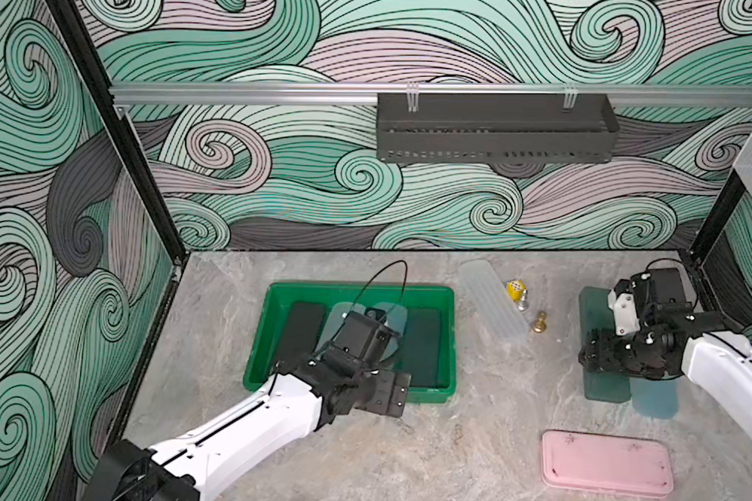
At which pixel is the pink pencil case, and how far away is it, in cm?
(572, 460), 89.7 cm
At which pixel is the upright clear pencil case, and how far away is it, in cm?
(491, 297), 113.6 cm
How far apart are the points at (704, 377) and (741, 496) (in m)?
0.421
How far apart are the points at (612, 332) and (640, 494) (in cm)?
28.1
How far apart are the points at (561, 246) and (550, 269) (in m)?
0.085
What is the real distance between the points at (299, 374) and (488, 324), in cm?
55.0
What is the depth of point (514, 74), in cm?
96.3
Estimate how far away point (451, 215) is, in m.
1.209
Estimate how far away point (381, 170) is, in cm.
112.6
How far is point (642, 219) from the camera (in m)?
1.220
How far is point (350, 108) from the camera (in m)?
1.018
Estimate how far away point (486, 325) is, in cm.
109.7
